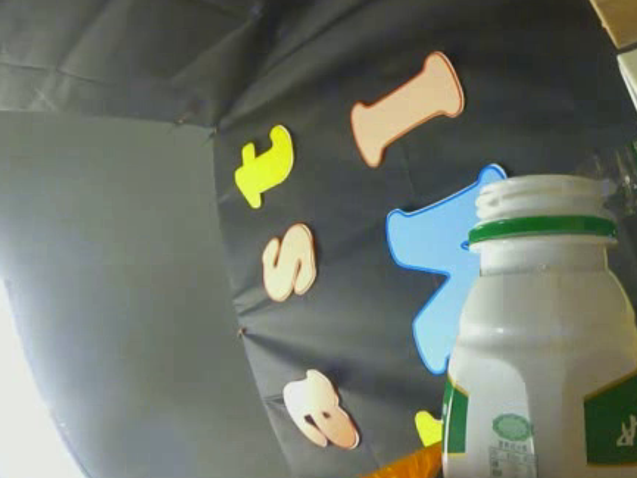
The camera sees the spot at (353, 459) at a depth of 105.1 cm.
From where the picture was taken, the spot at (262, 212) is about 125.3 cm away.
The range from the camera to the bottle at (553, 436) is 8.2 cm.
